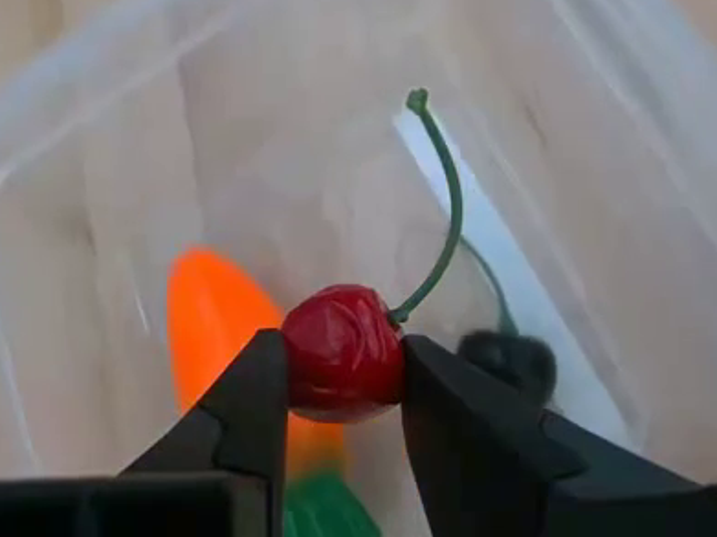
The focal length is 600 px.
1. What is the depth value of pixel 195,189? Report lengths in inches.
Around 7.8 inches.
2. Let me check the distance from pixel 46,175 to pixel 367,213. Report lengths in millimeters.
Just about 128 millimeters.
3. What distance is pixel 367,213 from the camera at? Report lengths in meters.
0.183 meters from the camera.
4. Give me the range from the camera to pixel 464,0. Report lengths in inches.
Depth: 7.3 inches.
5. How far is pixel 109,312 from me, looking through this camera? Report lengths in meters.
Maybe 0.200 meters.
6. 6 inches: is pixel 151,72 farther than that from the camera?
yes
